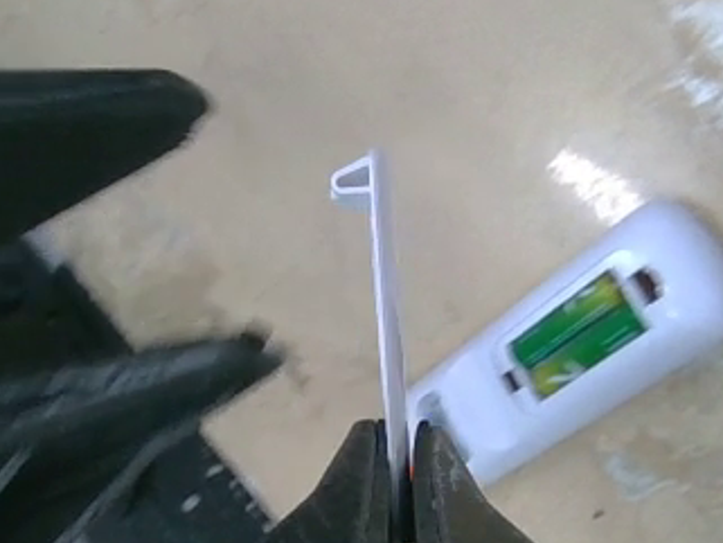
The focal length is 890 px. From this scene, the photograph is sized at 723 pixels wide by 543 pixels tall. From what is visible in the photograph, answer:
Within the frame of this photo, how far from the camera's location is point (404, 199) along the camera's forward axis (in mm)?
337

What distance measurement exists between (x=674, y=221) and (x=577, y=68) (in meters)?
0.064

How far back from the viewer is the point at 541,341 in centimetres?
27.3

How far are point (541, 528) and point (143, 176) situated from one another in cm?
27.1

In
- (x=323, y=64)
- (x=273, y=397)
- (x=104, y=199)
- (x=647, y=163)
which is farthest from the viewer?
(x=104, y=199)

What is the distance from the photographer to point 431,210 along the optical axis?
12.91 inches

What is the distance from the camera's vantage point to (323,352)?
374 millimetres

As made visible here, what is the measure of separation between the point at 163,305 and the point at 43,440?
334 millimetres

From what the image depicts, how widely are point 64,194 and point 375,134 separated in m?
0.199

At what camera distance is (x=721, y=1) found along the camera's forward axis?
0.249 meters

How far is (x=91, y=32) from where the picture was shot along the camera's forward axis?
48.5cm

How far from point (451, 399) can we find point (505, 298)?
0.040 m

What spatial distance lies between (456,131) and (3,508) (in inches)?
8.53

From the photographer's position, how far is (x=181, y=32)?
42.9 cm

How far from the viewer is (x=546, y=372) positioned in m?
0.272

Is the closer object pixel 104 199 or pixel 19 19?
pixel 104 199

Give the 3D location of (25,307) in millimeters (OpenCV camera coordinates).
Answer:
(-190, 21, 514)

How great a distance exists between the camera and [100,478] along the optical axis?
0.145 meters

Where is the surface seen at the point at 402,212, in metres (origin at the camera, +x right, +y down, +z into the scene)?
(0.016, -0.022, 0.338)

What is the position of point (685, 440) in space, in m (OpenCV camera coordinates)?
(0.099, 0.052, 0.262)

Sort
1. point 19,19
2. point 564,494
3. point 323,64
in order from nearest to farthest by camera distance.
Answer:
1. point 564,494
2. point 323,64
3. point 19,19

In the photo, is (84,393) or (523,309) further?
(523,309)

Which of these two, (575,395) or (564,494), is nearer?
(575,395)
